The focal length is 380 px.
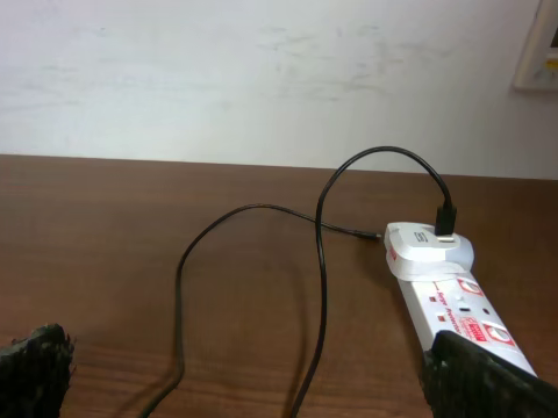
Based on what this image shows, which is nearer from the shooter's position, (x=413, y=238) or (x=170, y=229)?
(x=413, y=238)

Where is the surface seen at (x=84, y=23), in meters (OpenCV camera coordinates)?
(-0.282, -0.269, 0.523)

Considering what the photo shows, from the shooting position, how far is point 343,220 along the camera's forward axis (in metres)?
0.489

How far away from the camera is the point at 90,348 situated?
0.953ft

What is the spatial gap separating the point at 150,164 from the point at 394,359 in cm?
47.6

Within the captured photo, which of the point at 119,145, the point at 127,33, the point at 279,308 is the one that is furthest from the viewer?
the point at 119,145

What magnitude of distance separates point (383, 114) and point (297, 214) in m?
0.225

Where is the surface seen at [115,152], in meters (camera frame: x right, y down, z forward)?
(-0.278, -0.096, 0.621)

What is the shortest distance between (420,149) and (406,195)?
104 mm

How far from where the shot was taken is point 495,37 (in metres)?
0.538

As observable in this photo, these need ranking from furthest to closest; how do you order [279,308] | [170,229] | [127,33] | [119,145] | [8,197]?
1. [119,145]
2. [127,33]
3. [8,197]
4. [170,229]
5. [279,308]

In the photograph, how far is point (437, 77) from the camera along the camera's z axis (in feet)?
1.848

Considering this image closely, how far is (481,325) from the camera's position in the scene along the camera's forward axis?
305mm

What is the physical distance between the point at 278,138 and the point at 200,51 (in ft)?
0.577

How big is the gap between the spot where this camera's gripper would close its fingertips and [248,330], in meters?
0.237

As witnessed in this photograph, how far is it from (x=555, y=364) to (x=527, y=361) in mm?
48

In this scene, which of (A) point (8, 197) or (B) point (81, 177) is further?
(B) point (81, 177)

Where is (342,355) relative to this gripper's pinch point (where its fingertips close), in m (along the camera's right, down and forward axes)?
(0.057, 0.082, 0.210)

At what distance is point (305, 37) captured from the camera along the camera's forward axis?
0.536 meters

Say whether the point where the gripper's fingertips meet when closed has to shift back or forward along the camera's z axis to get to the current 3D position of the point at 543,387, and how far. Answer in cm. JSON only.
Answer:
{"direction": "back", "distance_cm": 2.6}

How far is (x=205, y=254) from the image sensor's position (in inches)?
16.13

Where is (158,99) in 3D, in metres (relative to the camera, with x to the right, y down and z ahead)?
(-0.189, -0.172, 0.577)

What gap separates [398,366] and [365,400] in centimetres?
4.3

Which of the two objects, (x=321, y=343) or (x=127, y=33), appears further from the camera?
(x=127, y=33)

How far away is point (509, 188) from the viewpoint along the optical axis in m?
0.603

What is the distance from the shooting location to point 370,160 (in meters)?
0.629

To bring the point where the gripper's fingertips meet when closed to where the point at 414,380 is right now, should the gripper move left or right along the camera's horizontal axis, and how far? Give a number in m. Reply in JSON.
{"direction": "right", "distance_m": 0.108}
